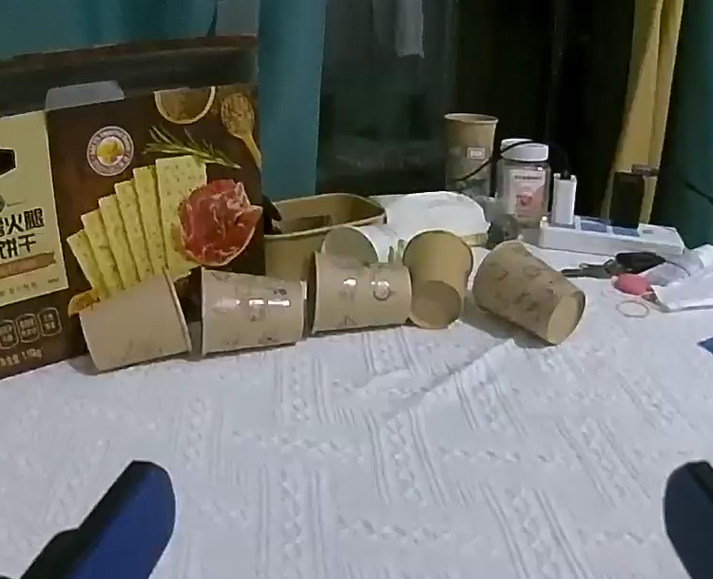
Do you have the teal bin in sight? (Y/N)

N.

At which pixel can you see the white tablecloth, and how far away, in centimetres?

x=387, y=504, 33 centimeters

Depth reading at the cracker box at x=81, y=209 (centimetres)? A rough figure will do. Just the number.

45

